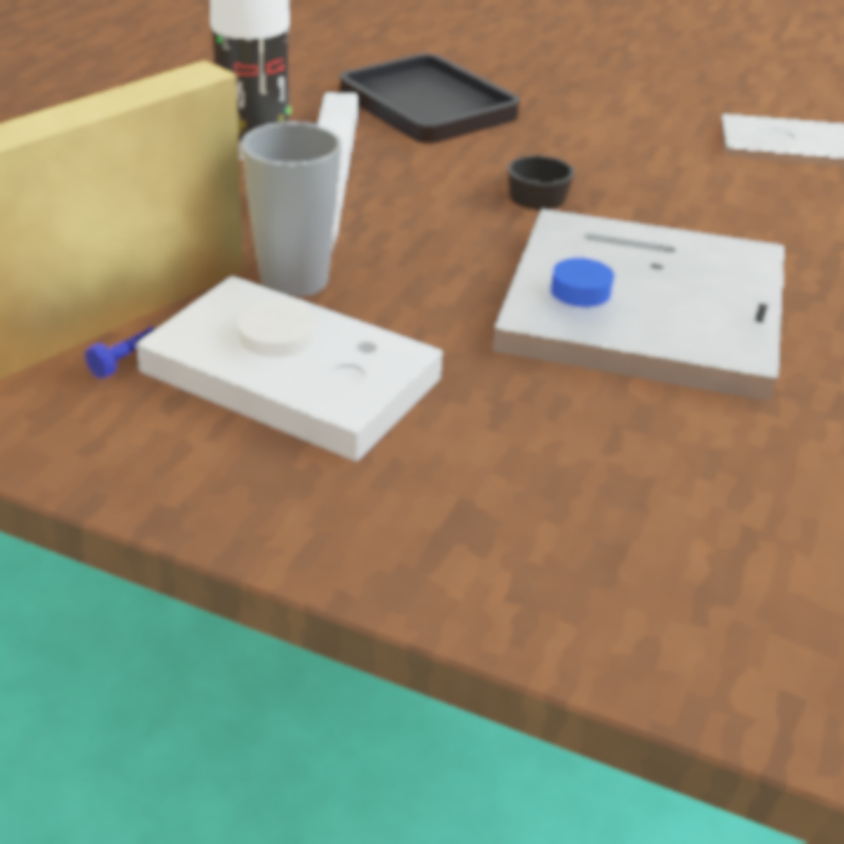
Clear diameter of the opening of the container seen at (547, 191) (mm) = 43
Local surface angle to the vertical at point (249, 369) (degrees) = 90
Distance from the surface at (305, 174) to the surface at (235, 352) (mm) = 116
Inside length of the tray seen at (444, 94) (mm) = 122
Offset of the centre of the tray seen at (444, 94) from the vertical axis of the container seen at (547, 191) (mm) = 185
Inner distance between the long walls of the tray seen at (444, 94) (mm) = 93
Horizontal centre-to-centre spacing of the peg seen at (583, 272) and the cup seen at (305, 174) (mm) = 183
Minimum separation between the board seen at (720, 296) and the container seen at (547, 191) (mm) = 29
